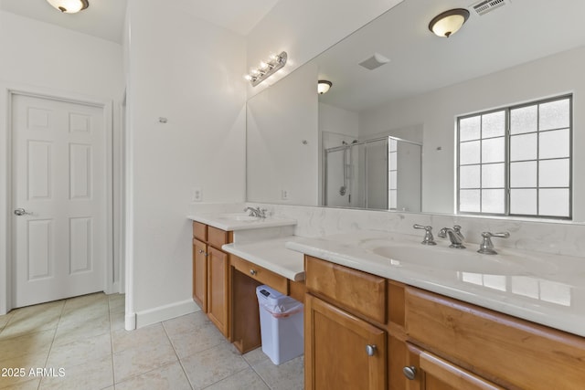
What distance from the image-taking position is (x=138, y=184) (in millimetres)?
2092

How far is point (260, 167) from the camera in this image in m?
2.49

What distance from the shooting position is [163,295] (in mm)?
2199

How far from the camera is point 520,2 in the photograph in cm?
99

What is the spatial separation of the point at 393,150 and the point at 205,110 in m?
1.79

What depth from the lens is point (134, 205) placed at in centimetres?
208

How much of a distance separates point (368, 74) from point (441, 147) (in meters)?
0.64

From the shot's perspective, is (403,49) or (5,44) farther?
(5,44)

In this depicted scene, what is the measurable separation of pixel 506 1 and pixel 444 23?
0.23m

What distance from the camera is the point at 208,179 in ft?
8.08

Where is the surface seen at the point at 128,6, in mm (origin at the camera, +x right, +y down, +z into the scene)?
(-1332, -1529, 2105)

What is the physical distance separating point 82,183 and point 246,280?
2.19m

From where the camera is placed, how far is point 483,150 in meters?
1.09

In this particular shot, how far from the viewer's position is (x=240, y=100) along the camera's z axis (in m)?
2.64

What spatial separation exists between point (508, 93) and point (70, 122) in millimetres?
3492

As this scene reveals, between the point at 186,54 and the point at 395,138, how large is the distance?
2003mm

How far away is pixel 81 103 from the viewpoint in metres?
2.65

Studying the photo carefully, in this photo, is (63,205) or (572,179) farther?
(63,205)

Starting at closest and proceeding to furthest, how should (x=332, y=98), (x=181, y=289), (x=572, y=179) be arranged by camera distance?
(x=572, y=179)
(x=332, y=98)
(x=181, y=289)

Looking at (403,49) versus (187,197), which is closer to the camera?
(403,49)

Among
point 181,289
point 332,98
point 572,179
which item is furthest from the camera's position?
point 181,289

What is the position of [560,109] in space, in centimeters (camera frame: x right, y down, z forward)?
(94, -30, 91)

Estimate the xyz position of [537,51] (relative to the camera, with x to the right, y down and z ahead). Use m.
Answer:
(0.90, -0.52, 0.95)
